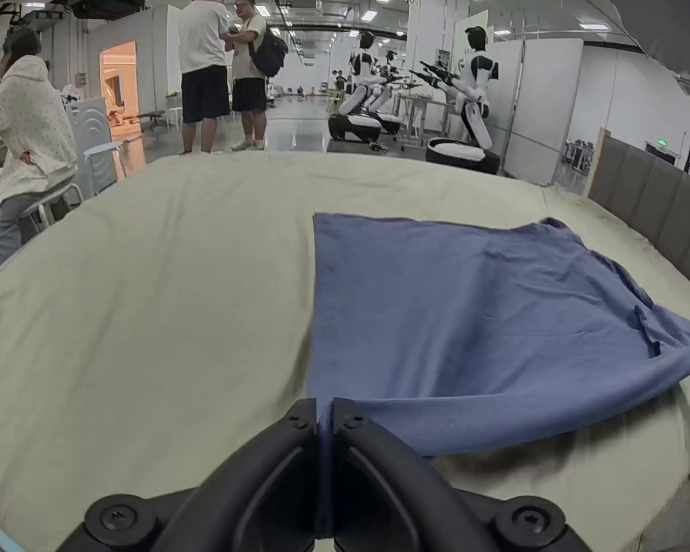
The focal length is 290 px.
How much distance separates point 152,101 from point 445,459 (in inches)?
304.30

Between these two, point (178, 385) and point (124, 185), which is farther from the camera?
point (124, 185)

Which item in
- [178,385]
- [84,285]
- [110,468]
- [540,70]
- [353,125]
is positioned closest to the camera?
[110,468]

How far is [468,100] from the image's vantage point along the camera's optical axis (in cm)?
223.3

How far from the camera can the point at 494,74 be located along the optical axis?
200.4 cm

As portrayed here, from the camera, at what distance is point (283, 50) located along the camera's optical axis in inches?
87.43

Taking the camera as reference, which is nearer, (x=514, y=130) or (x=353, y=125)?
(x=514, y=130)

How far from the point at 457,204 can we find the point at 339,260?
0.423 meters

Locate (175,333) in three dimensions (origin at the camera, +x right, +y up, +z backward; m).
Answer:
(-0.169, -0.058, -0.253)

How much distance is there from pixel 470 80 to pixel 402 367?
287.4 cm

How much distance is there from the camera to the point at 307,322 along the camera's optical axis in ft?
0.948

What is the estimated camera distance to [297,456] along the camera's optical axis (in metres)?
0.078

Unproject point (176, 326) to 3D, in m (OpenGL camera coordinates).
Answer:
(-0.172, -0.052, -0.260)

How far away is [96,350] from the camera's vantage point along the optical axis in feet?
0.702

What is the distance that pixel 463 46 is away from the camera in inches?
128.17

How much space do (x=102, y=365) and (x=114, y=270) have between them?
18.0 centimetres

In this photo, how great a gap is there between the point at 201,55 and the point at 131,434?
2544mm

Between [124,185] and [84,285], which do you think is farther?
[124,185]

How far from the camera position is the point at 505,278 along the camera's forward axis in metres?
0.359

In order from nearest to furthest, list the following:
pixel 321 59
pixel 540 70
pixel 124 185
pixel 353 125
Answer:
pixel 124 185 → pixel 540 70 → pixel 353 125 → pixel 321 59

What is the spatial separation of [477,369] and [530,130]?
3.573 meters

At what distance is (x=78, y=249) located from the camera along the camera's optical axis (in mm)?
358

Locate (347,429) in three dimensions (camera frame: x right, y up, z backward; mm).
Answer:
(1, -49, -85)
